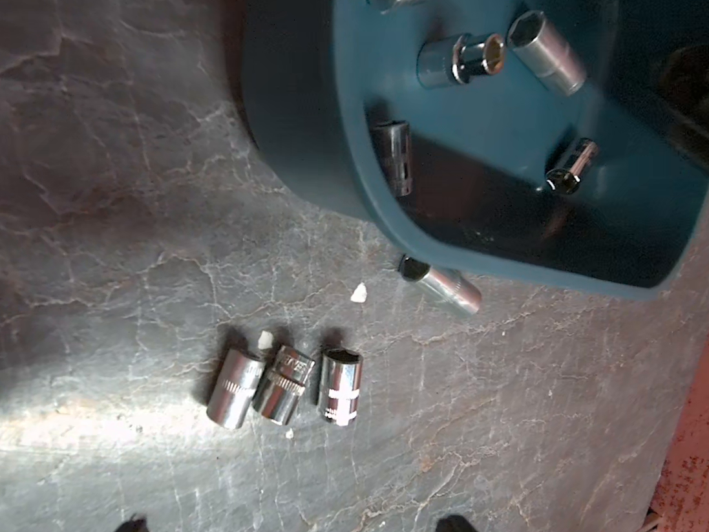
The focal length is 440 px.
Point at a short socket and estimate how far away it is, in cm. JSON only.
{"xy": [243, 366], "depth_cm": 14.9}
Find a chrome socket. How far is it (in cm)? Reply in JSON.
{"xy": [454, 59], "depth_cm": 16.1}
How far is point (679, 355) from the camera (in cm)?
49.2
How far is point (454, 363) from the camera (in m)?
0.24
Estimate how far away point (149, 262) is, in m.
0.14
